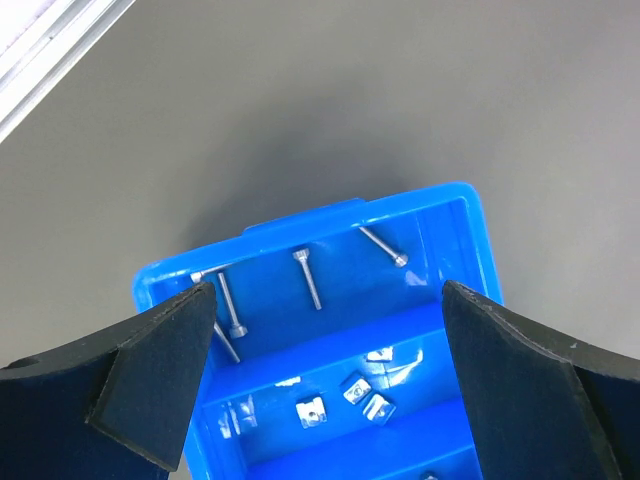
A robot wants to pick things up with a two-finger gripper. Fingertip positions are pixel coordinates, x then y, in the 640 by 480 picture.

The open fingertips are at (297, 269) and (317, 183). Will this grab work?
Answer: Yes

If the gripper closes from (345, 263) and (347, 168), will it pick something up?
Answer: Yes

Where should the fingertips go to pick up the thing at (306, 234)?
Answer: [[323, 256], [327, 189]]

